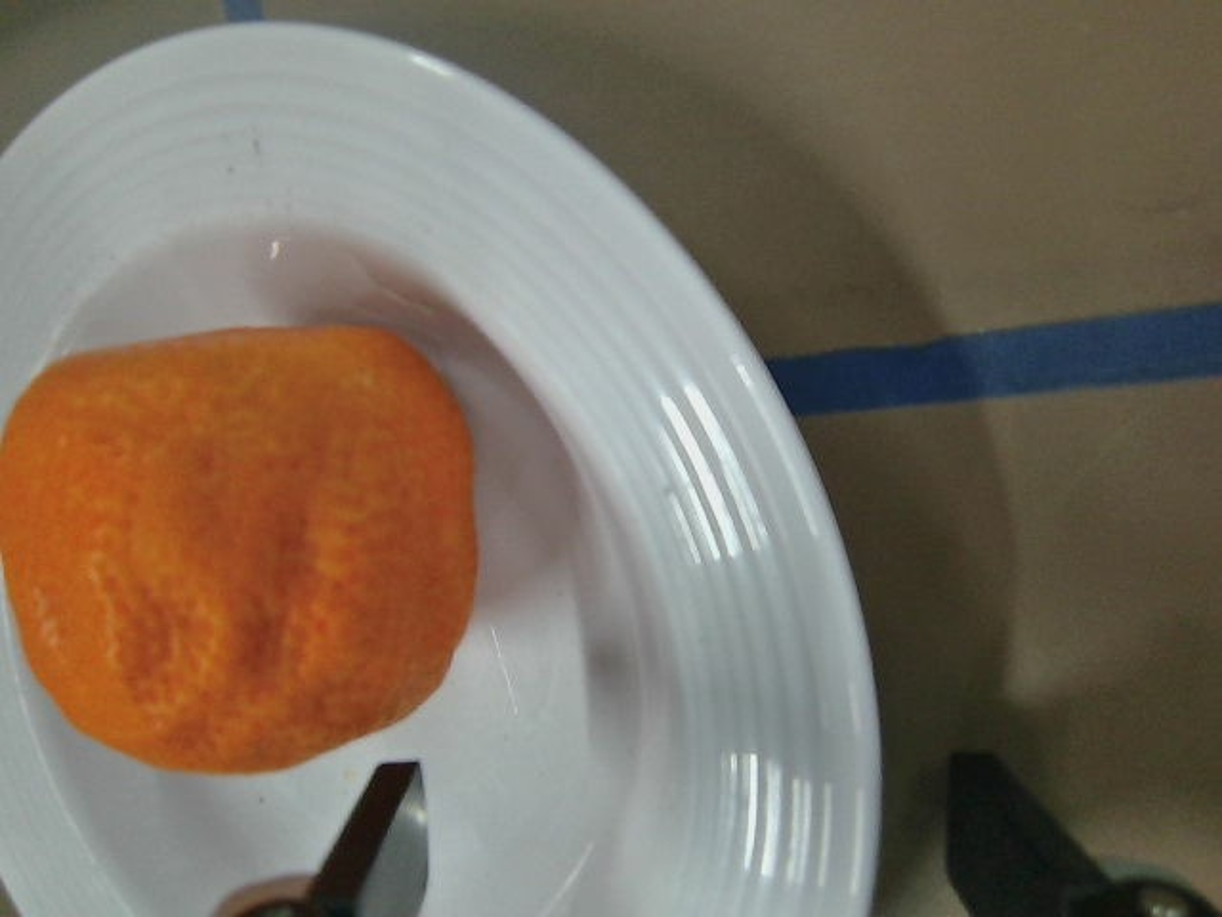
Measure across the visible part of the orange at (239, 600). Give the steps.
Real size ≈ 6.4 cm
Edge pixels: (233, 331), (243, 770)
Apparent size = sqrt((243 - 233)^2 + (770 - 331)^2) = 439 px
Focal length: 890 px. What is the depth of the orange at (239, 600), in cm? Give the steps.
Depth = focal length * real size / apparent size = 890 * 6.4 / 439 = 13.0 cm
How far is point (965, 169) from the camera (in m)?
0.131
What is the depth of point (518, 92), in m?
0.160
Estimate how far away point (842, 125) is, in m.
0.137
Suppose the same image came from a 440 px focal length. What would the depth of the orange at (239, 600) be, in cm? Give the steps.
Depth = focal length * real size / apparent size = 440 * 6.4 / 439 = 6.4 cm
